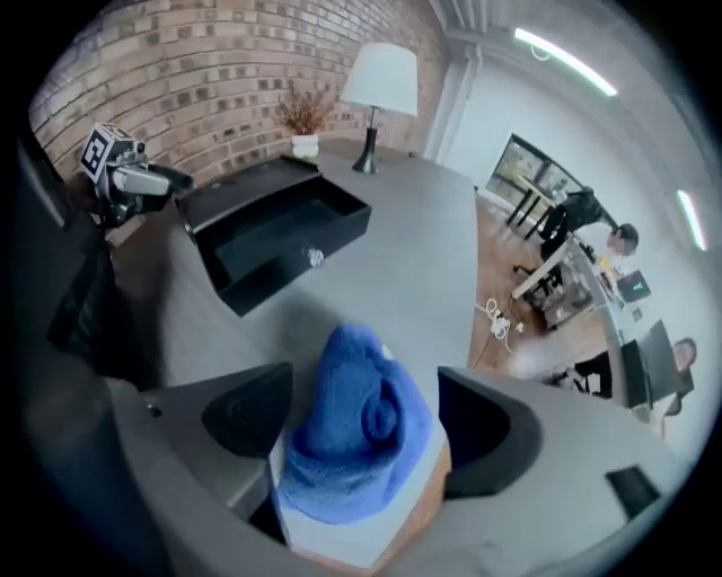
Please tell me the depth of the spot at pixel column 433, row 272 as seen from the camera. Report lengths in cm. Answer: 26.6 cm or so.
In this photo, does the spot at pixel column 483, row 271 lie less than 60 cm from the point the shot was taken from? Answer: no
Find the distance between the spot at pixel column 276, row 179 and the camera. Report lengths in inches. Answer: 10.0 in or so.
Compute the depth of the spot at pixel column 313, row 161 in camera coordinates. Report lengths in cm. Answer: Roughly 51.8 cm.
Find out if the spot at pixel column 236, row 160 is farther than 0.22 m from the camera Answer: yes
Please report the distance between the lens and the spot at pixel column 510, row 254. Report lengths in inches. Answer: It's 67.8 in away.
